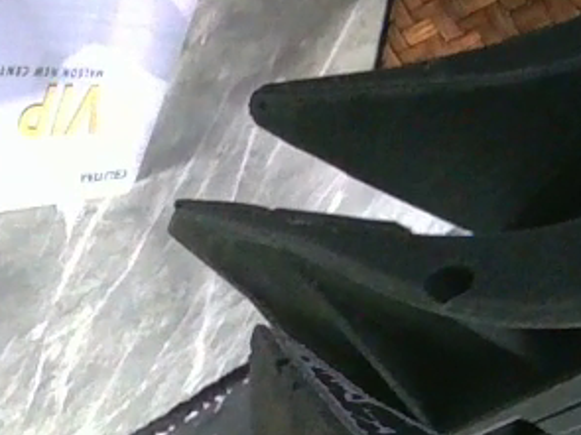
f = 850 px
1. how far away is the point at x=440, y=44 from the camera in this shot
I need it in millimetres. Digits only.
305
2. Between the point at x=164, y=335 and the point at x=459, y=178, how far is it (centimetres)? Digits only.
11.4
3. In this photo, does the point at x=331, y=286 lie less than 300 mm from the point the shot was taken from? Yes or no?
Yes
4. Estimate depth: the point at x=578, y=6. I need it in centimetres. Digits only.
27.0
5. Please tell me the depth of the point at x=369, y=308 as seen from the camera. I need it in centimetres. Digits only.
19.0
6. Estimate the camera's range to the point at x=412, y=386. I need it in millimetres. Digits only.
190
